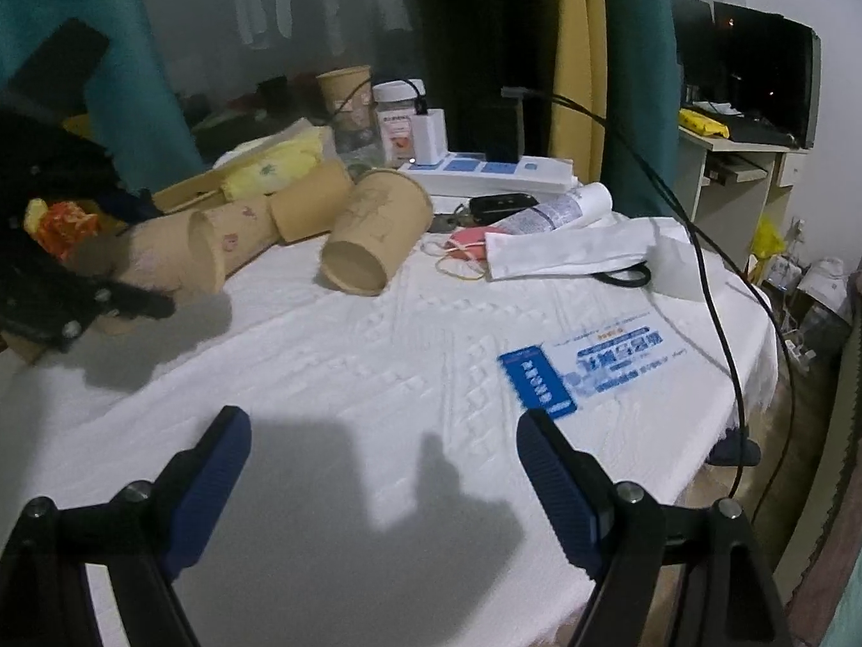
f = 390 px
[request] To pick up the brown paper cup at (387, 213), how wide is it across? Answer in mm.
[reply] 58
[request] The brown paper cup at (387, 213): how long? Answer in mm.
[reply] 105
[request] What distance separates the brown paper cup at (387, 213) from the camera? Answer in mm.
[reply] 288
